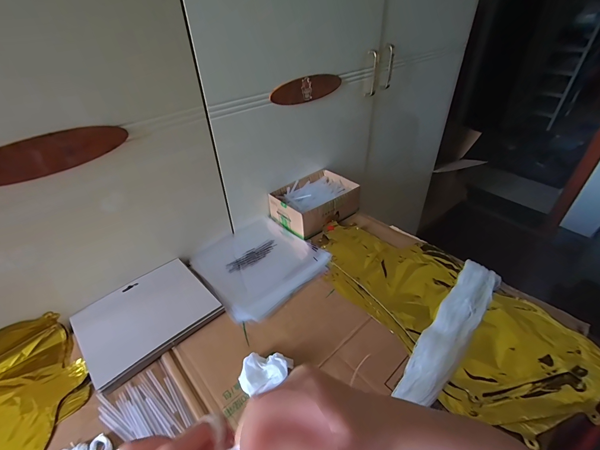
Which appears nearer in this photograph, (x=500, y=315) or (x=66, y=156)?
(x=66, y=156)

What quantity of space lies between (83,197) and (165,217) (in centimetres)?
15.8

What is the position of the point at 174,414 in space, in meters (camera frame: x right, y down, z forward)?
(-0.163, 0.246, 0.380)

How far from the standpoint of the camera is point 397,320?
47.7 centimetres

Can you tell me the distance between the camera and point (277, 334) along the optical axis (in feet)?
1.54

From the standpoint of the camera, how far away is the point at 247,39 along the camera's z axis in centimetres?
96.2

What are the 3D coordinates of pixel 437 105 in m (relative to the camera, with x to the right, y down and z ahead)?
(0.554, -0.483, 1.189)

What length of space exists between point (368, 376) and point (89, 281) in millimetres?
554

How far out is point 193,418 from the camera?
14.82 inches

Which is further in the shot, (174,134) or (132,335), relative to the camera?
(174,134)

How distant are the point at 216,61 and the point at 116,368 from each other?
3.161 ft

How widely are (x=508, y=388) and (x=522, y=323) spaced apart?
0.13 metres

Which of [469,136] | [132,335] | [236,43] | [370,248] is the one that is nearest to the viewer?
[132,335]

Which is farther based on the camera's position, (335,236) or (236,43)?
(236,43)

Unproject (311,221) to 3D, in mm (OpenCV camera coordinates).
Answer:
(26, -7, 641)

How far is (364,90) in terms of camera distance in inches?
29.76

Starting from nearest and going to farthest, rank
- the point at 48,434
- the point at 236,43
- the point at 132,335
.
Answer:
the point at 48,434, the point at 132,335, the point at 236,43

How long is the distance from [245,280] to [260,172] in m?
0.32

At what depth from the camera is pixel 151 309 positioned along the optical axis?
50.5cm

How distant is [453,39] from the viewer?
1.02m

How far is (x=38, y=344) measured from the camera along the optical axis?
0.47 m

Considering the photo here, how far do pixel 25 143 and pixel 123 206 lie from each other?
0.952 feet

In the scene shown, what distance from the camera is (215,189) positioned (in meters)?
0.71
